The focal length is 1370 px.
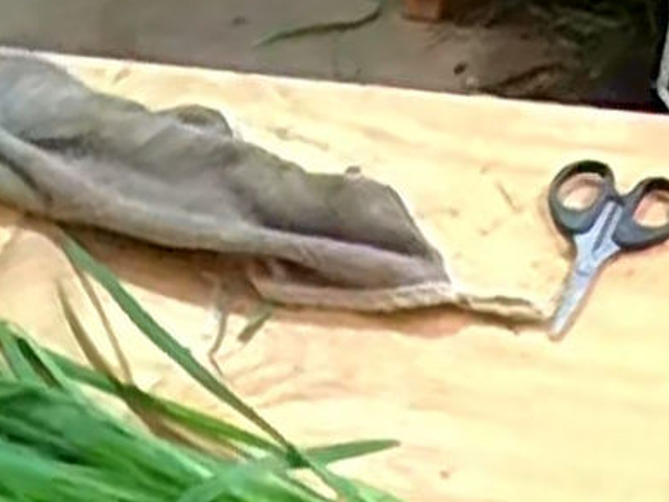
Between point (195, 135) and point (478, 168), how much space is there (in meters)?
0.138

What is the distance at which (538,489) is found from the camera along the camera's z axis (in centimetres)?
51.2

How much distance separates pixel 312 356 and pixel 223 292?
54 mm

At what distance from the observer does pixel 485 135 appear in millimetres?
697

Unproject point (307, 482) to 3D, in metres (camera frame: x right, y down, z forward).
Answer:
(-0.009, 0.077, 0.458)

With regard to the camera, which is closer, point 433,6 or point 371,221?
point 371,221

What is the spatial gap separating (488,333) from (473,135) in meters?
0.156

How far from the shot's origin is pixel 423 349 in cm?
57.2

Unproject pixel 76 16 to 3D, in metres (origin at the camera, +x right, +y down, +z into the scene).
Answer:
(-0.356, -0.324, 1.924)

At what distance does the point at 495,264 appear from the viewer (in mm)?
611

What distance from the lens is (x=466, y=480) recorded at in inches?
20.40

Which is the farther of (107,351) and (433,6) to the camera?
(433,6)

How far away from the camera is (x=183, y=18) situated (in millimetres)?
2063

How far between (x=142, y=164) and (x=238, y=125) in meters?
0.067

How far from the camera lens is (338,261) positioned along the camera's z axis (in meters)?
0.582

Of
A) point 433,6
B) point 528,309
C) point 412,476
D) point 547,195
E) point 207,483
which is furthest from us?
point 433,6

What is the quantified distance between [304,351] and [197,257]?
7.2 cm

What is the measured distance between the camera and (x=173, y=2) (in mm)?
2111

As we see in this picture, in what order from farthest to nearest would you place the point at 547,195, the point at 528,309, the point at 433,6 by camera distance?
the point at 433,6
the point at 547,195
the point at 528,309

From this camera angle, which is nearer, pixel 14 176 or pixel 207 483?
pixel 207 483

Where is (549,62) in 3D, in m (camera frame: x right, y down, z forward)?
(0.286, -0.251, 1.823)

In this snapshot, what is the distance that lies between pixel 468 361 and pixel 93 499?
7.00 inches

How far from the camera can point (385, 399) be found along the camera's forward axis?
1.815 feet
